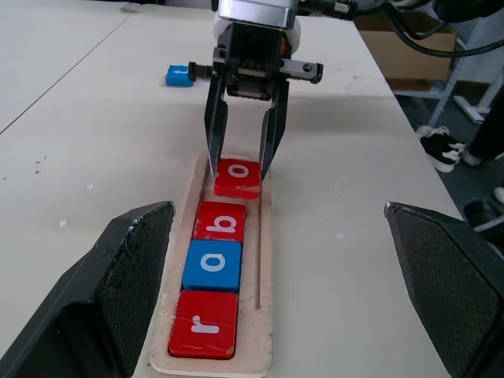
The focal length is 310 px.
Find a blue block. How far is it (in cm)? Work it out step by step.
Position in the image: (213, 269)
Endpoints: (185, 263), (240, 267)
Size in the image = √((240 - 185)² + (267 - 263)²) = 55 px
Physical size ≈ 3.2 cm
Depth = focal length × physical size / size in the image = 310 × 3.2 / 55 = 18.0 cm
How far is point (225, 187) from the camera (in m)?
0.21
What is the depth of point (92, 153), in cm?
25.2
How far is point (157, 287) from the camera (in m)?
0.09
